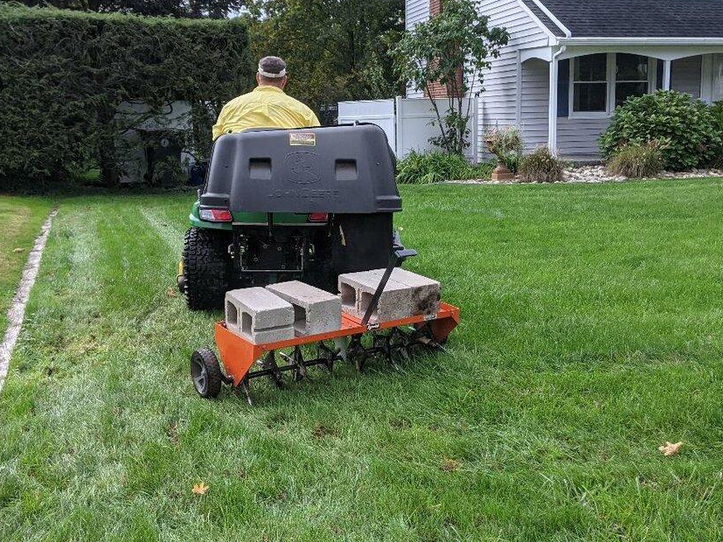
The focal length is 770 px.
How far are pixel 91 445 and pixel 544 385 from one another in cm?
212

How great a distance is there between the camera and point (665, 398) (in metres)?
3.58

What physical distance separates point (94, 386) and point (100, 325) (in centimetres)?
137

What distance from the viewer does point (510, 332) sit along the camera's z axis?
15.2 ft

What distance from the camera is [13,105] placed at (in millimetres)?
13558

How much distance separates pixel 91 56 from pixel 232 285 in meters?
10.2

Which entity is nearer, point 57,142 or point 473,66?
point 57,142

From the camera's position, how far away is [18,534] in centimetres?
266

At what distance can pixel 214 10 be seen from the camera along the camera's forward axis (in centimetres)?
2555

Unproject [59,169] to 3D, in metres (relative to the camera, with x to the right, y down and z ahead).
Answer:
(-5.86, -1.97, 14.88)

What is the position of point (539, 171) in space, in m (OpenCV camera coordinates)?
(3.16, -1.76, 13.73)

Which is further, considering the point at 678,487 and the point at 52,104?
the point at 52,104

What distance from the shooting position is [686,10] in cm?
1672

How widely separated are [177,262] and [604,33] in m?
10.9

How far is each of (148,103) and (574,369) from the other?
12.4 metres

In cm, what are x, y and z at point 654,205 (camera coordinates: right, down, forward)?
(372, -83, 986)

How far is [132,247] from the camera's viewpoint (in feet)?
27.4

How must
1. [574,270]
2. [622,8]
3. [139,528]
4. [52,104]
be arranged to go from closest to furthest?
1. [139,528]
2. [574,270]
3. [52,104]
4. [622,8]

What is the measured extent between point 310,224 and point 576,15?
13159 mm

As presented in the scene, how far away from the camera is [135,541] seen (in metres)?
2.57

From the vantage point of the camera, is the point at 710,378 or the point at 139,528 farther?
the point at 710,378

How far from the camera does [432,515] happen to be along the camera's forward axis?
8.81ft

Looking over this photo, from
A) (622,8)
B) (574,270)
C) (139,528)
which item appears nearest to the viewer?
(139,528)
